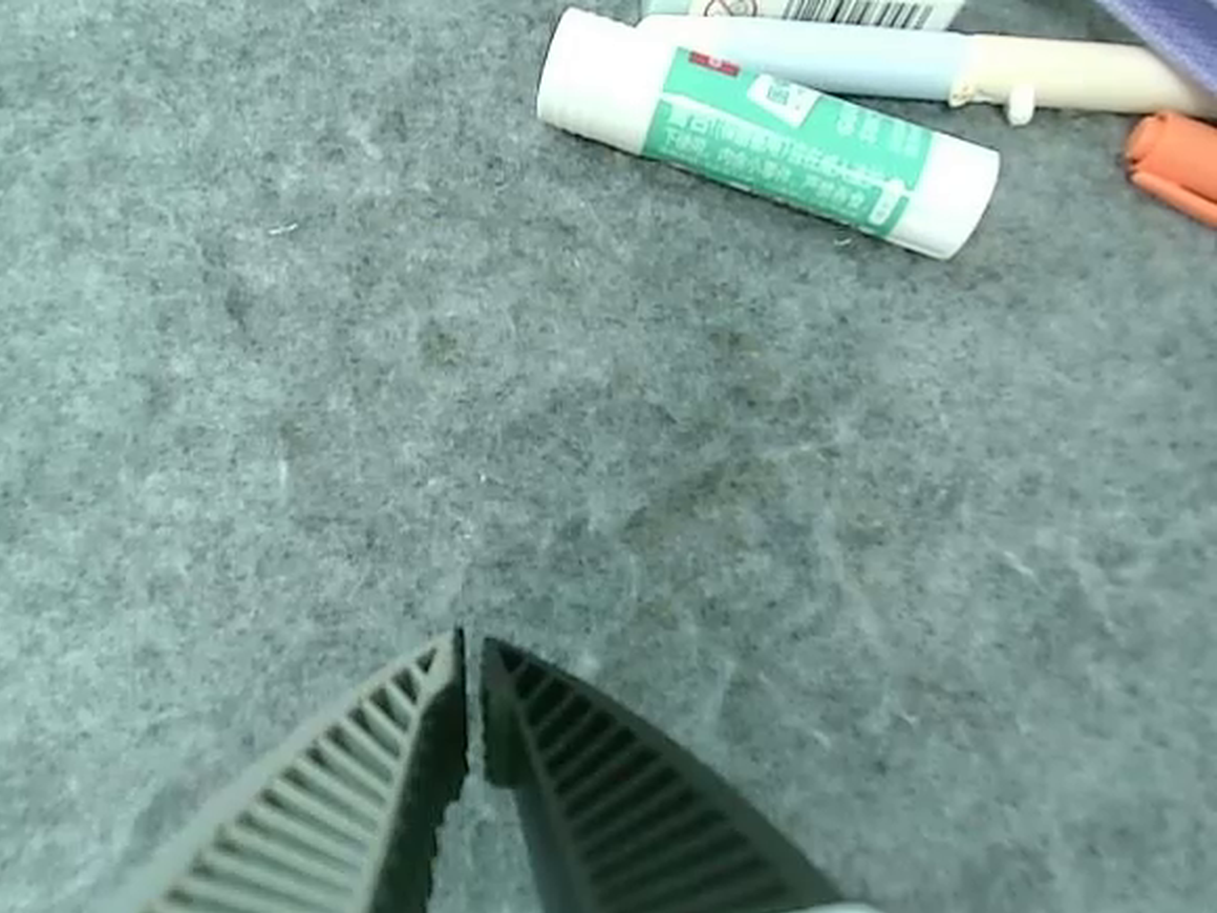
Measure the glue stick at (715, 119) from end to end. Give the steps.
Actual span ≈ 8.1 cm
Opposite edges: (547, 61), (983, 211)
Span in the image = √((983 - 547)² + (211 - 61)²) = 461 px
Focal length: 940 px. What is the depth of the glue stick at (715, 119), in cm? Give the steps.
Distance = focal length × actual span / span in the image = 940 × 8.1 / 461 = 16.5 cm
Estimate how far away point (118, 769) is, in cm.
14.4
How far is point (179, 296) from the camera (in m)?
0.166
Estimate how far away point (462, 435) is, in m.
0.162
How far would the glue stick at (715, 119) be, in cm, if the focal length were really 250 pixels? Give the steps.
Distance = focal length × actual span / span in the image = 250 × 8.1 / 461 = 4.4 cm
